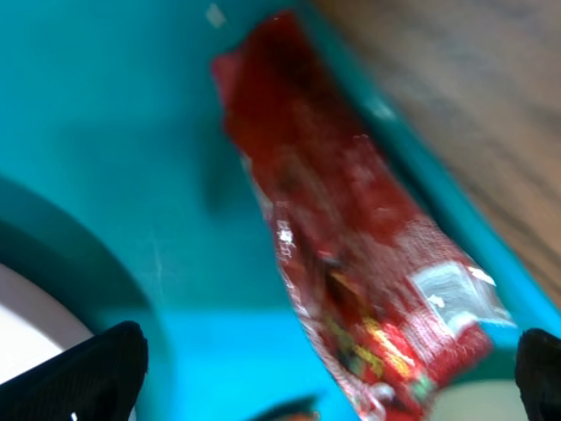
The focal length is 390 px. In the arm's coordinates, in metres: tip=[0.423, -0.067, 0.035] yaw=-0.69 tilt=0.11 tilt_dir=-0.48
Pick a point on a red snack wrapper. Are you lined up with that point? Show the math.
Red snack wrapper: pixel (287, 114)
Where the gripper would land: (316, 254)
Error right in the picture: about -0.008 m
Error up in the picture: about 0.049 m
Picture right, in the arm's axes = (cos(yaw), sin(yaw)) = (cos(-0.69), sin(-0.69)) = (0.771, -0.637)
Picture up, in the arm's axes = (-sin(yaw), cos(yaw)) = (0.637, 0.771)
Move = error right * picture right + error up * picture up = -0.008 * (0.771, -0.637) + 0.049 * (0.637, 0.771) = (0.025, 0.043) m
New position = tip + move = (0.423, -0.067) + (0.025, 0.043) = (0.448, -0.024) m
Distance to move = sqrt(0.025^2 + 0.043^2) = 0.050 m
Lined up (within 0.02 m)? 0.050 >= 0.02, so no
